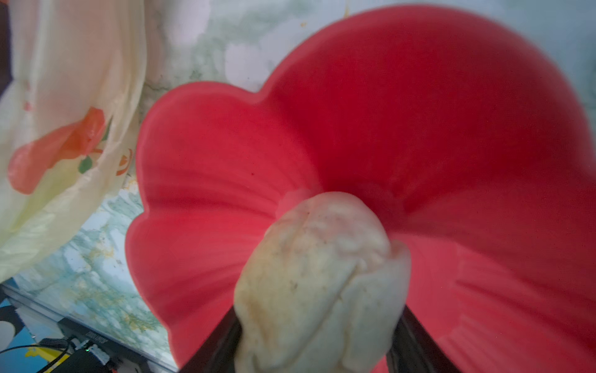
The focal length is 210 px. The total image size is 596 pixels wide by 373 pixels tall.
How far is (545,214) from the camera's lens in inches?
2.57

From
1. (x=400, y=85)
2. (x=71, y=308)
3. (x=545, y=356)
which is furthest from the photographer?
(x=71, y=308)

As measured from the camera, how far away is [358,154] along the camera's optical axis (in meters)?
0.09

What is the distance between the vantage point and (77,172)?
11.5 cm

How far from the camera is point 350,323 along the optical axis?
2.55 inches

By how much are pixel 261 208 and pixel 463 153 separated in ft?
0.36

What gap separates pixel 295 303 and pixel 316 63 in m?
0.07

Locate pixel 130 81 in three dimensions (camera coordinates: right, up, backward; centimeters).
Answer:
(-9.6, 4.9, -10.8)

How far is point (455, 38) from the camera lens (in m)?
0.05

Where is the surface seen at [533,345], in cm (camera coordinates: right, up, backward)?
(9.9, -7.1, -9.5)

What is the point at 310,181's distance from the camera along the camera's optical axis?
0.12 meters

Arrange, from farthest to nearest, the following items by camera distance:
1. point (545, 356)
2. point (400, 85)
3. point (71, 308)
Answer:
point (71, 308)
point (545, 356)
point (400, 85)

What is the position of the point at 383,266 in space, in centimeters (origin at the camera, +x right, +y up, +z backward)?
(2.3, -2.6, -6.9)

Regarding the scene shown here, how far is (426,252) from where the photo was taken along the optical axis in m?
0.12

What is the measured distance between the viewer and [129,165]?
164 mm

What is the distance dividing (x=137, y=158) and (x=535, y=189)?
0.490ft

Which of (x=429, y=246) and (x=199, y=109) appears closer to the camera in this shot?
(x=199, y=109)

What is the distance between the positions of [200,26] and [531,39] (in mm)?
155

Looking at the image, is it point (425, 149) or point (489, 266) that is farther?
point (489, 266)

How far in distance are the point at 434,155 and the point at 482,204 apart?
0.03 metres

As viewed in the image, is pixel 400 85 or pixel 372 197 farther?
pixel 372 197

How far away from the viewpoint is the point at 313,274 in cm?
6.4

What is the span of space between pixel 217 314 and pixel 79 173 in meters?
0.12
